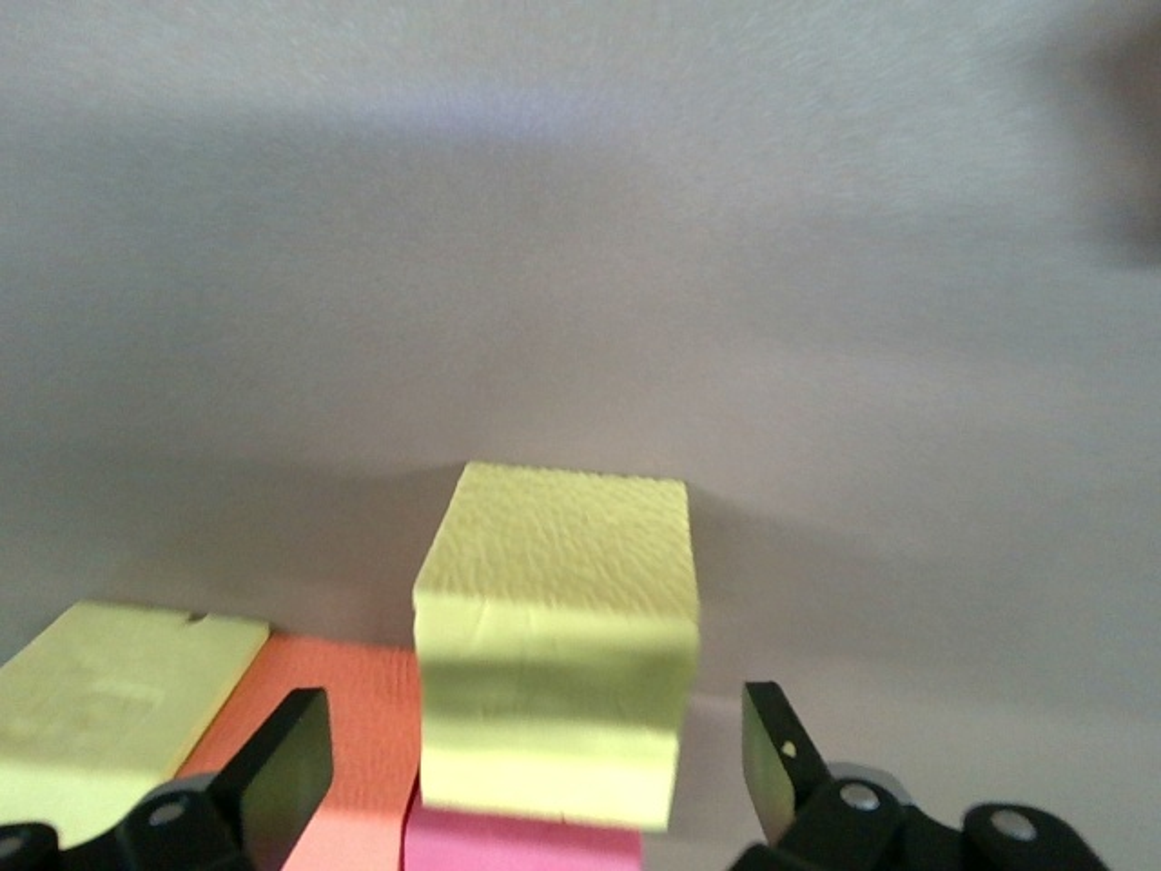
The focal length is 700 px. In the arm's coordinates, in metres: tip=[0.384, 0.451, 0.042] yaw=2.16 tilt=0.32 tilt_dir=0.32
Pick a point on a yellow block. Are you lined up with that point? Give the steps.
Yellow block: at (557, 588)
Where the gripper would land: (538, 693)
Error right in the image ≈ 0.006 m
Error up in the image ≈ 0.036 m
Image right, in the arm's axes = (cos(yaw), sin(yaw)) = (cos(2.16), sin(2.16)) = (-0.556, 0.831)
Image up, in the arm's axes = (-sin(yaw), cos(yaw)) = (-0.831, -0.556)
Move = error right × image right + error up × image up = 0.006 × (-0.556, 0.831) + 0.036 × (-0.831, -0.556) = (-0.033, -0.015) m
Goal = tip + move = (0.384, 0.451) + (-0.033, -0.015) = (0.351, 0.436) m
Length of the move = √((-0.033)² + (-0.015)²) = 0.036 m
Lined up (within 0.02 m)? 0.036 ≥ 0.02, so no
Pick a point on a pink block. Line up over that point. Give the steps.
Pink block: at (441, 839)
Where the gripper would land: (538, 693)
Error right in the image ≈ -0.024 m
Error up in the image ≈ -0.040 m
Image right, in the arm's axes = (cos(yaw), sin(yaw)) = (cos(2.16), sin(2.16)) = (-0.556, 0.831)
Image up, in the arm's axes = (-sin(yaw), cos(yaw)) = (-0.831, -0.556)
Move = error right × image right + error up × image up = -0.024 × (-0.556, 0.831) + (-0.040) × (-0.831, -0.556) = (0.047, 0.002) m
Goal = tip + move = (0.384, 0.451) + (0.047, 0.002) = (0.431, 0.453) m
Length of the move = √(0.047² + 0.002²) = 0.047 m
Already lined up (within 0.02 m)? 0.047 ≥ 0.02, so no
